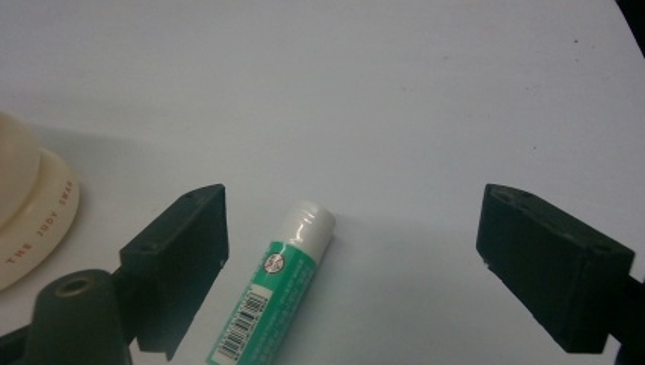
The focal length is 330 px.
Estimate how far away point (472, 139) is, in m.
0.210
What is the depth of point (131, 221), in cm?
19.9
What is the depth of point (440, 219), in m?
0.179
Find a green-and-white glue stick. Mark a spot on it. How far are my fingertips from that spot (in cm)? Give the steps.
Where the fingertips would meet: at (348, 201), depth ≈ 11.2 cm
Green-and-white glue stick: at (277, 297), depth ≈ 14.1 cm
Ahead = object depth − fingertip depth = 14.1 − 11.2 = 2.9 cm
Right of the fingertips ≈ -2.8 cm
Down from the fingertips ≈ 4.3 cm
Distance = √(ahead² + right² + down²) = √(2.9² + (-2.8)² + 4.3²) = 5.9 cm
